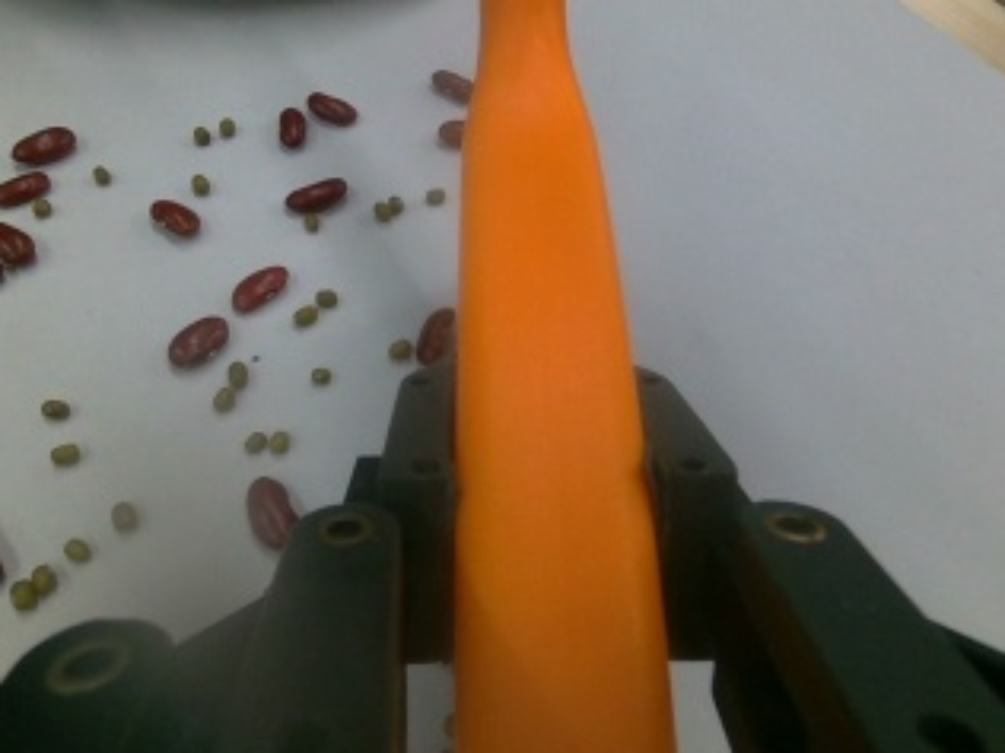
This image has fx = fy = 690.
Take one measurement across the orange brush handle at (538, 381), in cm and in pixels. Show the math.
Actual span: about 2.2 cm
Edge pixels: (459, 381), (634, 381)
Span in the image = 634 - 459 = 175 px
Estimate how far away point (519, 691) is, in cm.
6.9
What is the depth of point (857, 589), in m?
0.061
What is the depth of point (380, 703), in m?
0.050
